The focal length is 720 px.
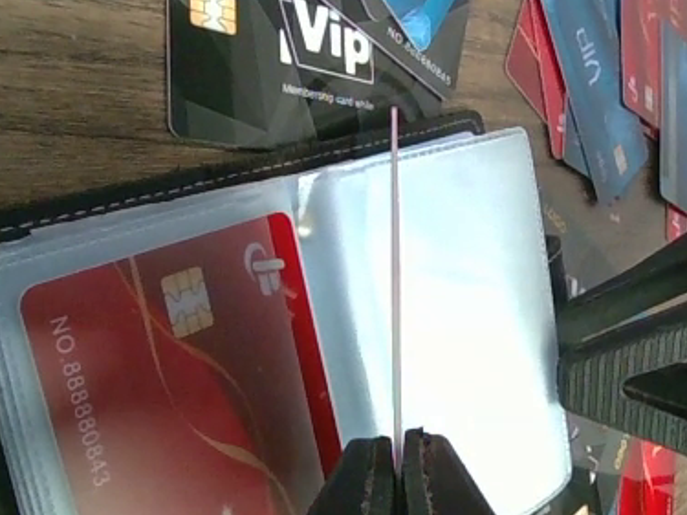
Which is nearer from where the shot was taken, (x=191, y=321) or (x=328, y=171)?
(x=191, y=321)

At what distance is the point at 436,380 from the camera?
16.0cm

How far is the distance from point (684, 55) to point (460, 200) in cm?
23.3

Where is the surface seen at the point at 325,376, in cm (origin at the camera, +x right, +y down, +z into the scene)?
(-0.4, 2.4, 14.9)

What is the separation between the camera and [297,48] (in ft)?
0.527

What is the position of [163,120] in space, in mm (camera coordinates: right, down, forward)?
(-34, -26, 137)

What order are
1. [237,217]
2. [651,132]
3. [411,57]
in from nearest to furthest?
[237,217]
[411,57]
[651,132]

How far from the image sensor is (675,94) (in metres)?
0.319

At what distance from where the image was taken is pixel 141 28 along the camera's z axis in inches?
5.29

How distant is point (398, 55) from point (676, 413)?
0.114 metres

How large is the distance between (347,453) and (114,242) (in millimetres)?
55

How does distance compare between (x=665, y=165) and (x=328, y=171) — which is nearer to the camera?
(x=328, y=171)

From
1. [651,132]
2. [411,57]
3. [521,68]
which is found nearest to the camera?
[411,57]

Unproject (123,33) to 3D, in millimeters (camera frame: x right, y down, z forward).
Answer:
(-40, -41, 132)

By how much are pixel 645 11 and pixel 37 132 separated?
0.269 meters

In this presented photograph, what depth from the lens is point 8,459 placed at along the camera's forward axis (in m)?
0.108

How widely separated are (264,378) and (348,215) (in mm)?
39

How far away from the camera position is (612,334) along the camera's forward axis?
173mm

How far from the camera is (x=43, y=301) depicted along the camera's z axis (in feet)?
0.357

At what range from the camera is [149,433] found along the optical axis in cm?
12.0

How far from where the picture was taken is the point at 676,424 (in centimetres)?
17.2

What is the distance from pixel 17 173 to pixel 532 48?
173 mm
